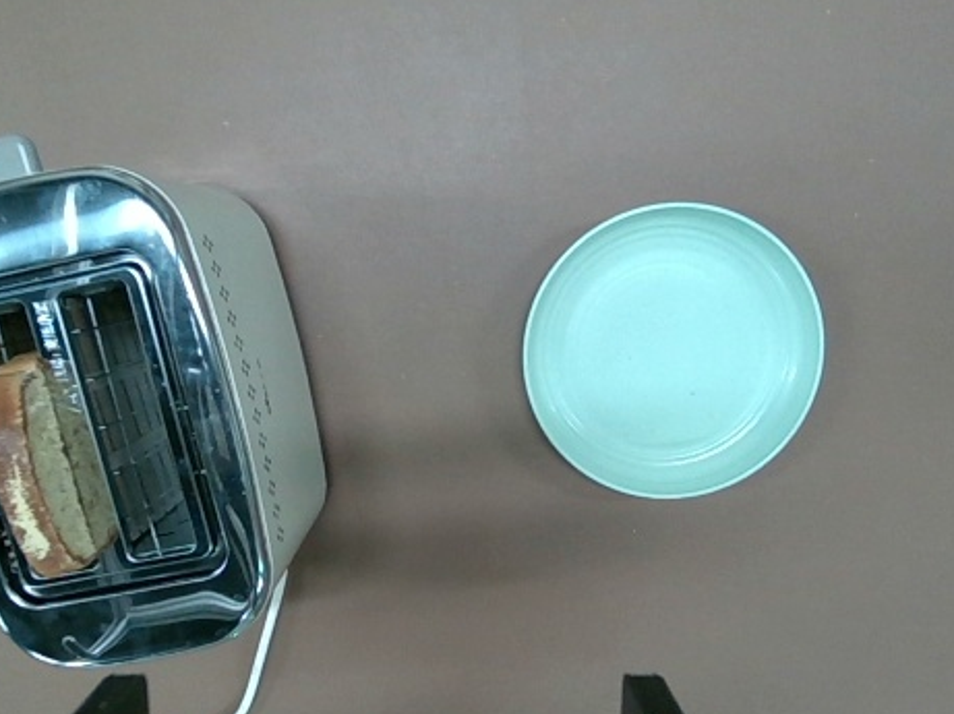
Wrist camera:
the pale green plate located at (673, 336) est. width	19.8cm
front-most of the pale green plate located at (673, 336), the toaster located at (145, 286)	the toaster
